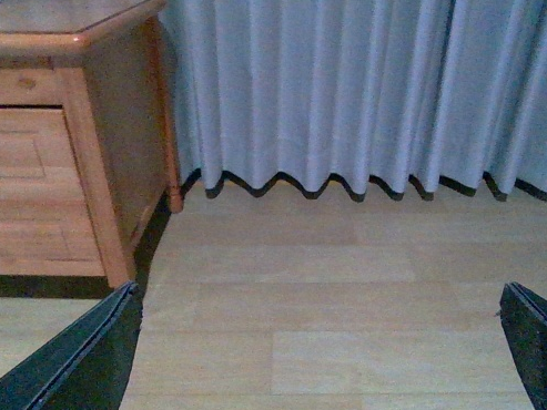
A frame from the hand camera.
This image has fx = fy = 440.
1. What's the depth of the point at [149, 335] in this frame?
79.1 centimeters
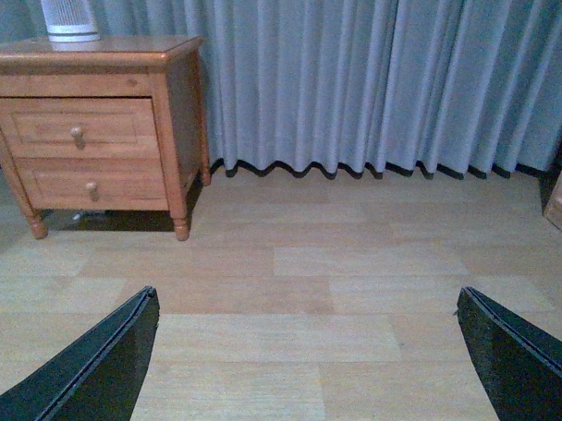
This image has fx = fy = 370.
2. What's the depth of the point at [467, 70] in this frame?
119.4 centimeters
